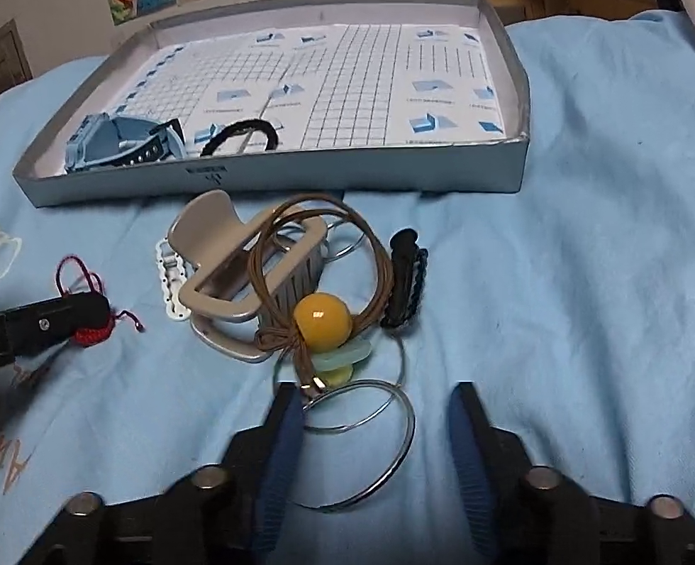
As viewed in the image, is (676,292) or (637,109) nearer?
(676,292)

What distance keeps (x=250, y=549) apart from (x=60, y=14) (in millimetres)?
1648

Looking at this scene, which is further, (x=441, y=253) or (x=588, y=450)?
(x=441, y=253)

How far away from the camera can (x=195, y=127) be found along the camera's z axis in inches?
11.06

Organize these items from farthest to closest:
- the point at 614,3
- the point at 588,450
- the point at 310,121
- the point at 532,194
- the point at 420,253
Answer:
the point at 614,3 → the point at 310,121 → the point at 532,194 → the point at 420,253 → the point at 588,450

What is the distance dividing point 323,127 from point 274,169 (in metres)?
0.064

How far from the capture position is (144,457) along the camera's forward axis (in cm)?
11.4

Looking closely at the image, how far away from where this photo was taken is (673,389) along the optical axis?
0.262ft

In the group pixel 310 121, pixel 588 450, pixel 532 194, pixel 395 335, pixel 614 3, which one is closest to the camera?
pixel 588 450

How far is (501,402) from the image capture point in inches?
4.01

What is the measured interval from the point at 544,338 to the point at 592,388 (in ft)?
0.076

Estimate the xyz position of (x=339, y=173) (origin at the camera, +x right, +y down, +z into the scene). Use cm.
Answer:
(-0.4, -5.4, 21.2)

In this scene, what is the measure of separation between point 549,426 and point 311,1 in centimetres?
41.0

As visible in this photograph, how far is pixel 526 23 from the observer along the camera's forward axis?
342 mm

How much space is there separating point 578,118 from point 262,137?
0.187m

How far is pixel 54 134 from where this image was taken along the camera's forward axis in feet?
0.945

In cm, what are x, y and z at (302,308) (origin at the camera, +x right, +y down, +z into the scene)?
(-1.3, 0.8, 12.6)

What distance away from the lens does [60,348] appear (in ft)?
0.529

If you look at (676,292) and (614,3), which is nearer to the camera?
(676,292)

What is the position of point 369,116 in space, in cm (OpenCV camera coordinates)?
(1.3, -10.5, 26.1)

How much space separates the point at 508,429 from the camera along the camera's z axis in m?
0.096

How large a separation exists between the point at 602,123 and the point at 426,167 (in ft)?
0.299

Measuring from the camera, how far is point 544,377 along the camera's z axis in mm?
101
